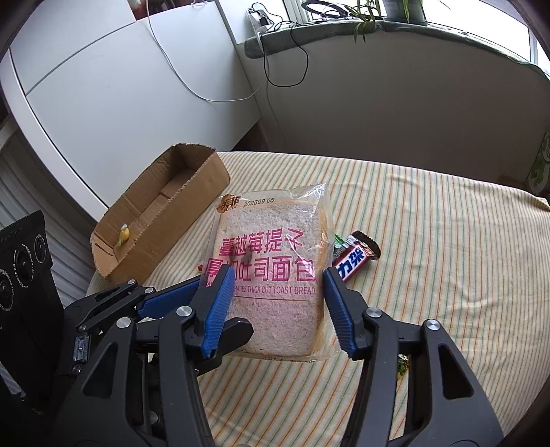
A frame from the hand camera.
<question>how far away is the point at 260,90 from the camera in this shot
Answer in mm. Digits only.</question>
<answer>652</answer>
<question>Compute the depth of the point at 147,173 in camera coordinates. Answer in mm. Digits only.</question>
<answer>364</answer>
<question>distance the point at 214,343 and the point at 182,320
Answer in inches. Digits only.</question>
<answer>0.7</answer>
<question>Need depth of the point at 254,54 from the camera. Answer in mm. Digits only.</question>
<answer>540</answer>
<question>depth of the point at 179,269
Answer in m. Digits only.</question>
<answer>0.259</answer>
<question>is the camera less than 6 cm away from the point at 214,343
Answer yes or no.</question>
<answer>no</answer>
